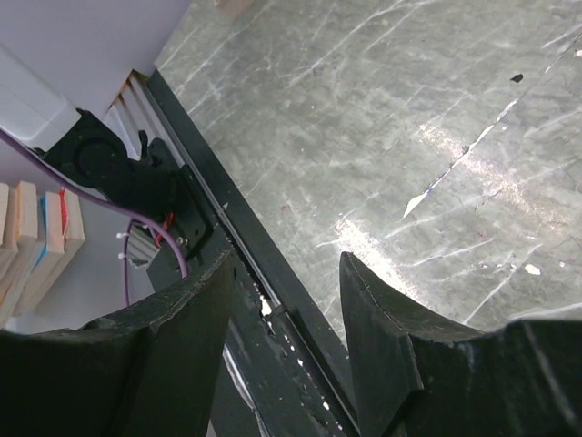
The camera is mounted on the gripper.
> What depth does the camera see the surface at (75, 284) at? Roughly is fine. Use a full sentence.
The surface at (75, 284) is at a depth of 566 mm.
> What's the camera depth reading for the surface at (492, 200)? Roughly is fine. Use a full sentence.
The camera depth at the surface at (492, 200) is 238 mm.
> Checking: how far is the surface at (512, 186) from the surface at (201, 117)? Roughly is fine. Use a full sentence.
The direct distance between the surface at (512, 186) and the surface at (201, 117) works out to 371 mm.
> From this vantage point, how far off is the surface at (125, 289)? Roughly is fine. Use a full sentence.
The surface at (125, 289) sits 463 mm from the camera.
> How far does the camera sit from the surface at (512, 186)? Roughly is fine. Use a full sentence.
Along the camera's viewing axis, the surface at (512, 186) is 232 mm out.
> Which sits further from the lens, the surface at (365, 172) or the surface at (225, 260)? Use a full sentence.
Comparing the surface at (365, 172) and the surface at (225, 260), the more distant object is the surface at (365, 172).
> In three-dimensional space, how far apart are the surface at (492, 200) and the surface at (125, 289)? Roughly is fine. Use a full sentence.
The Euclidean distance from the surface at (492, 200) to the surface at (125, 289) measures 434 mm.
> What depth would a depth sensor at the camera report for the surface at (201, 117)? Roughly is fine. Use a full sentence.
The estimated depth of the surface at (201, 117) from the camera is 466 mm.
